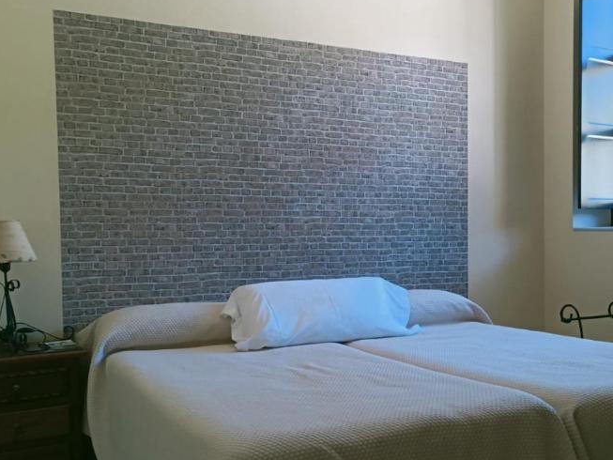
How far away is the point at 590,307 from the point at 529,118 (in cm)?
130

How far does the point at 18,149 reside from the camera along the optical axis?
3.25m

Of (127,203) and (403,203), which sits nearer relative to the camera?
(127,203)

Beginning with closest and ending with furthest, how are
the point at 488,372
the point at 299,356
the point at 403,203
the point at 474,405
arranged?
the point at 474,405 → the point at 488,372 → the point at 299,356 → the point at 403,203

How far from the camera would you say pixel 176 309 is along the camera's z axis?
3.17 meters

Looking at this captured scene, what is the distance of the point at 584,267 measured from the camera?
13.9 ft

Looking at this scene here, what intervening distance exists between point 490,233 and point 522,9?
4.91ft

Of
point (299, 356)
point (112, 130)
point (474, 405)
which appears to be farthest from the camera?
point (112, 130)

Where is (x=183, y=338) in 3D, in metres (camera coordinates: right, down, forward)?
(-0.54, 0.48, 3.09)

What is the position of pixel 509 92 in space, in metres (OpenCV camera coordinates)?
(1.32, -0.90, 4.45)

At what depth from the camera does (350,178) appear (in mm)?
3931

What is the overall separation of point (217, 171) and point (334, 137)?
2.34ft

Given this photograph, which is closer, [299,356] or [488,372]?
[488,372]

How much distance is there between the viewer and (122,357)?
2818 mm

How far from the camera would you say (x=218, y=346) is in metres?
3.11

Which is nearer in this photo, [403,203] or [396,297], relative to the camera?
[396,297]

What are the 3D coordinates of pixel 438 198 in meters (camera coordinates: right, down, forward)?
(0.81, -0.19, 4.17)

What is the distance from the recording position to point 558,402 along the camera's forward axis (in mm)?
1957

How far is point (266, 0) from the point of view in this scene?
12.3 ft

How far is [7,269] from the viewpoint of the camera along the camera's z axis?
9.80 feet

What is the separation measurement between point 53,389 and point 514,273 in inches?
113

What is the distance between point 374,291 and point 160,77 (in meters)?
1.50

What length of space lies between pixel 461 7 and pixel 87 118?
7.74ft
